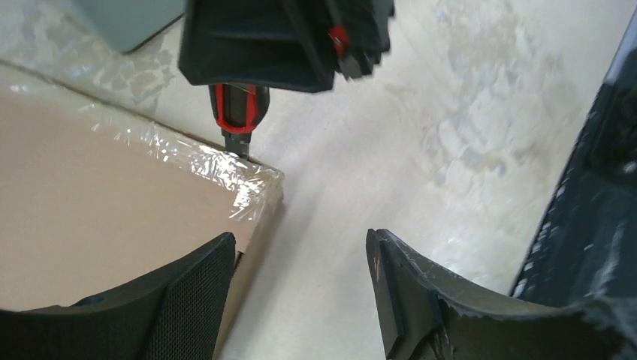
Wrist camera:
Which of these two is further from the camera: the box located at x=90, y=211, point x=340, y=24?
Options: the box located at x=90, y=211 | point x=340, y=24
the box located at x=90, y=211

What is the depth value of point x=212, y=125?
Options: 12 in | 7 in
12 in

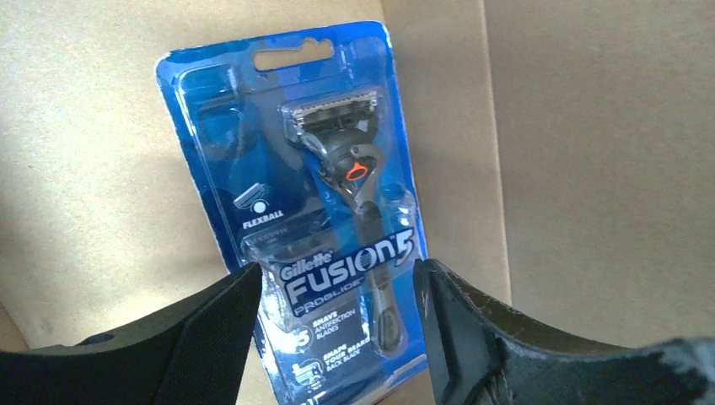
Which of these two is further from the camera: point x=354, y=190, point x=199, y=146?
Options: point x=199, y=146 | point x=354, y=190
point x=354, y=190

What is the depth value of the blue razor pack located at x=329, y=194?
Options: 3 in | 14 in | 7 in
7 in

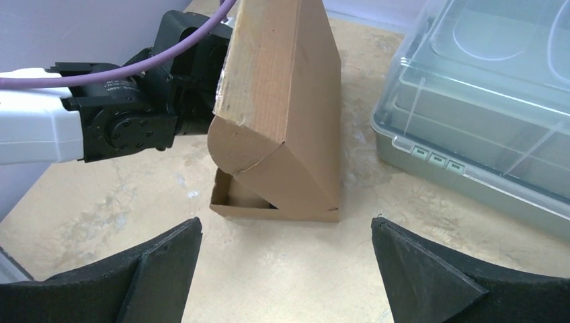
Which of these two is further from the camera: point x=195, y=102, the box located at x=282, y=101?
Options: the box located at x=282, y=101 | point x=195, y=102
point x=195, y=102

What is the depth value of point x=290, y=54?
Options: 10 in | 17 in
10 in

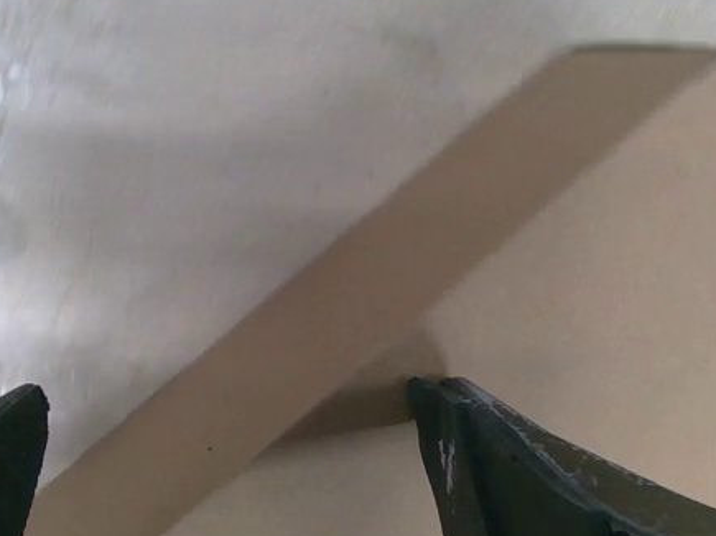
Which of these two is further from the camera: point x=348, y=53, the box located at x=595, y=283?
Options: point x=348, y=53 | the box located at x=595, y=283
point x=348, y=53

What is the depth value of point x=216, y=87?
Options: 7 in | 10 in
7 in

